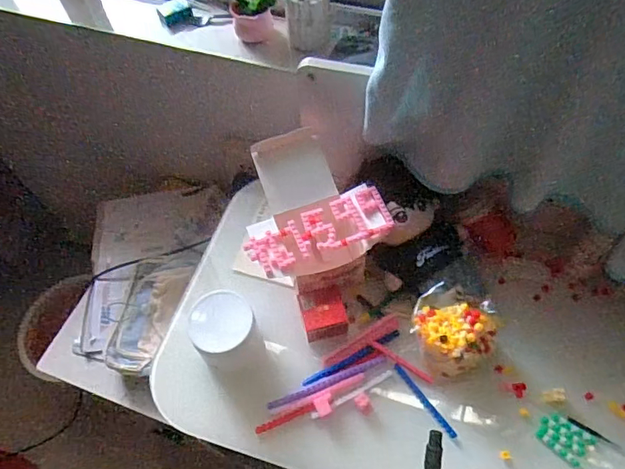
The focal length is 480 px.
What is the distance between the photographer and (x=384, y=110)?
52.2cm

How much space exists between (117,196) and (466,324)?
704 mm

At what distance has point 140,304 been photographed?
794 mm

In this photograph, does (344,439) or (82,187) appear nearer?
(344,439)

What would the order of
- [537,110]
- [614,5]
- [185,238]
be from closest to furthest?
1. [614,5]
2. [537,110]
3. [185,238]

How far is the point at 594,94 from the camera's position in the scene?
0.481 metres

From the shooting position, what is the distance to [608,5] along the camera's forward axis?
42.9 cm

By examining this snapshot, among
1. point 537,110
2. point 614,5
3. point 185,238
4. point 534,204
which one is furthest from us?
point 185,238

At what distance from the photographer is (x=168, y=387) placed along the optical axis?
59.3 centimetres

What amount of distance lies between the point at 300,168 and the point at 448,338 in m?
0.274

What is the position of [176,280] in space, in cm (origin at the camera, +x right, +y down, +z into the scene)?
(-23.3, 7.8, 81.4)

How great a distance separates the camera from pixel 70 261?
2.923 feet

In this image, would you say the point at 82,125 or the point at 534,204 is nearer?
the point at 534,204

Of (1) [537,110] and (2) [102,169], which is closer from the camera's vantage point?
(1) [537,110]

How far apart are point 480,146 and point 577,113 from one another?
101 millimetres

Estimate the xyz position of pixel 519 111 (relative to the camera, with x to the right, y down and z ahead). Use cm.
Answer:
(22.5, -13.4, 51.9)

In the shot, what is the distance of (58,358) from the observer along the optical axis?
2.631 ft

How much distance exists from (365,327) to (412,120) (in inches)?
10.19

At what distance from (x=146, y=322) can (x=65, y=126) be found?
1.460 ft

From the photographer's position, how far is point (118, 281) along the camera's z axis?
0.828 m

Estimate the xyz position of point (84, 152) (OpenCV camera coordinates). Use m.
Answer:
(-0.445, -0.161, 0.930)

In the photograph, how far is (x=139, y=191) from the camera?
3.098 feet

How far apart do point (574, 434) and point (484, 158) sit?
328 millimetres
